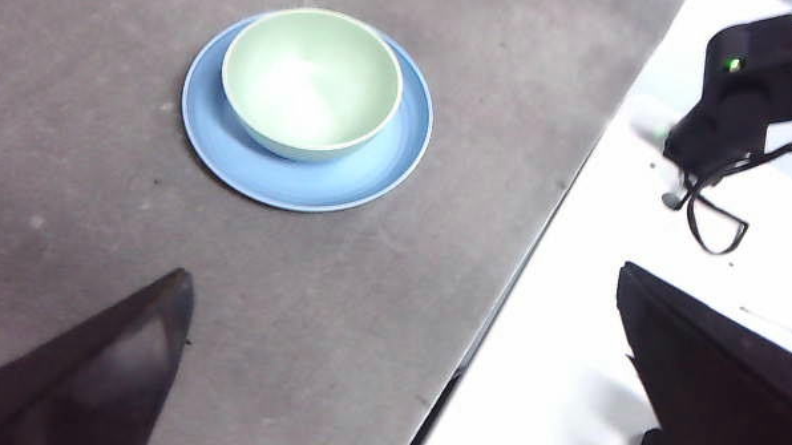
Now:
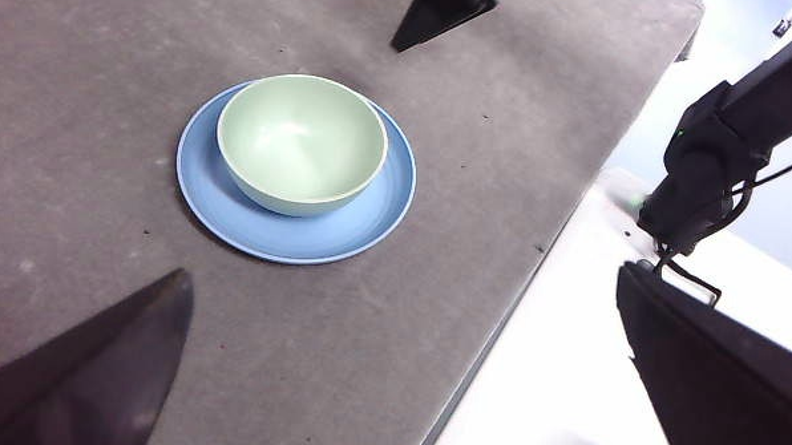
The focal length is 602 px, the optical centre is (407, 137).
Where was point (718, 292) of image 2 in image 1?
[745, 225]
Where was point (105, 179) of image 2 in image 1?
[110, 129]
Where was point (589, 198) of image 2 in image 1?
[612, 129]
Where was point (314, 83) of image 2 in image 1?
[323, 18]
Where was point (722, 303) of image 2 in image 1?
[749, 237]
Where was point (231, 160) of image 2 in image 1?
[239, 106]
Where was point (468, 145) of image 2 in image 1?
[485, 77]
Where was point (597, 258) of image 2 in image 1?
[620, 192]
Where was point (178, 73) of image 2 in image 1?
[177, 10]
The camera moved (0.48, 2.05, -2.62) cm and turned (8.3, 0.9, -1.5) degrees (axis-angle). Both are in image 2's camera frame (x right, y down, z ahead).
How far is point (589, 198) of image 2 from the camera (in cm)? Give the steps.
Match in image 1: (612, 129)
Lens distortion: small
Corrected for the turn = (612, 129) rotated by (-8.3, -0.9, 1.5) degrees = (602, 222)
Parallax in y = 222 − 198 = 24 px
Pixels from centre = 222 − 137 = 85 px
Depth = (focal length × move down − pixels from centre × move ahead) ÷ parallax = (602 × 2.05 − 85 × (-2.62)) ÷ 24 = (1234.1 − (-222.7)) ÷ 24 = 1456.8 ÷ 24 = 60.7 cm
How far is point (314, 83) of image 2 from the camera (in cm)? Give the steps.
Match in image 1: (323, 18)
Lens distortion: small
Corrected for the turn = (323, 18) rotated by (-8.3, -0.9, 1.5) degrees = (317, 104)
Parallax in y = 104 − 83 = 21 px
Pixels from centre = 104 − 137 = -33 px
Depth = (focal length × move down − pixels from centre × move ahead) ÷ parallax = (602 × 2.05 − (-33) × (-2.62)) ÷ 21 = (1234.1 − 86.46) ÷ 21 = 1147.64 ÷ 21 = 54.6 cm
